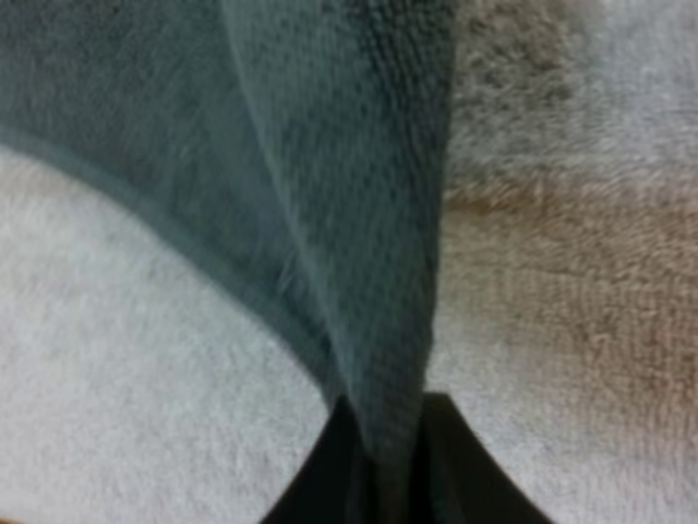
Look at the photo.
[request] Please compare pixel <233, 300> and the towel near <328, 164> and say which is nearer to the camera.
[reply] towel near <328, 164>
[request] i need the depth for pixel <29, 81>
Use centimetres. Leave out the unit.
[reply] 17.4
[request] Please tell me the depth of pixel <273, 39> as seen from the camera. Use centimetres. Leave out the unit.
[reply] 10.0
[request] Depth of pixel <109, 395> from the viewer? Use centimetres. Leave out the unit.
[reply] 24.9
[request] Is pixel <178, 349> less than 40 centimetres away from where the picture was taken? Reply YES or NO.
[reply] YES.
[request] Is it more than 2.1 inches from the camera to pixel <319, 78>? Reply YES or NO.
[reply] YES.
